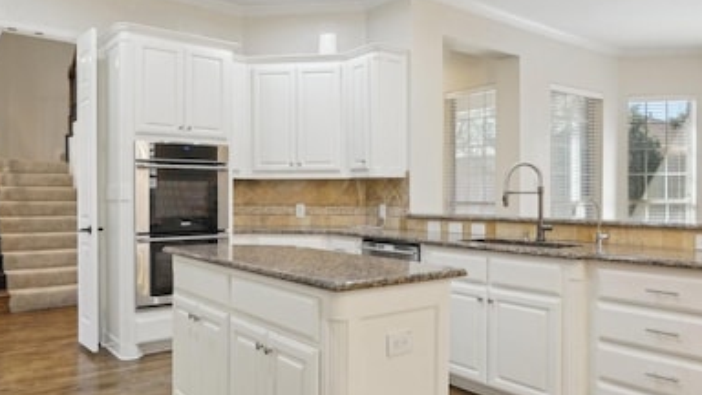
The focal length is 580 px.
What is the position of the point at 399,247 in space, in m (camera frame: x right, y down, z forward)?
(0.32, 0.34, 3.95)

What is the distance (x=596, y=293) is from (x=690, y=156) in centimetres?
543

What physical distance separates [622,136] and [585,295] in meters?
5.02

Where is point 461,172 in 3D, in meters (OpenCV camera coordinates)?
(1.23, -0.28, 6.57)

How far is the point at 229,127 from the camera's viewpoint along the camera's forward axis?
15.2ft

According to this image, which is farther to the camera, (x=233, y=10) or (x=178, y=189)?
(x=233, y=10)

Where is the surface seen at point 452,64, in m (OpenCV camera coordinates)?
(1.15, -1.52, 6.71)

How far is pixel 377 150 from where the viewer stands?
482cm

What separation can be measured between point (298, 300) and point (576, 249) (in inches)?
68.4

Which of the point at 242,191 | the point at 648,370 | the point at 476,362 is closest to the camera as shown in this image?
the point at 648,370

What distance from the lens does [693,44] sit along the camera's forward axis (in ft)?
23.3

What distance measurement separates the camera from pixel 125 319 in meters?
4.13

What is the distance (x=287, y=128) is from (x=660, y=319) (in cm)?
325

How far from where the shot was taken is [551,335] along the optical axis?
3.01 meters

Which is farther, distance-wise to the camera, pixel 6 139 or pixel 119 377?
pixel 6 139

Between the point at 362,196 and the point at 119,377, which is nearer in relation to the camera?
the point at 119,377

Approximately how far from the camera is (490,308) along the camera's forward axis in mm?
3297

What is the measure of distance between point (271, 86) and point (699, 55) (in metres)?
5.48

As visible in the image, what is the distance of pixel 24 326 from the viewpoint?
16.5 ft

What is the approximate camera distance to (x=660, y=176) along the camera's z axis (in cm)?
736

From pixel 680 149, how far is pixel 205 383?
683 centimetres

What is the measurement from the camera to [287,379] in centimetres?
212

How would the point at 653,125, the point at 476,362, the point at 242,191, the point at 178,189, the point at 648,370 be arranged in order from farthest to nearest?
1. the point at 653,125
2. the point at 242,191
3. the point at 178,189
4. the point at 476,362
5. the point at 648,370
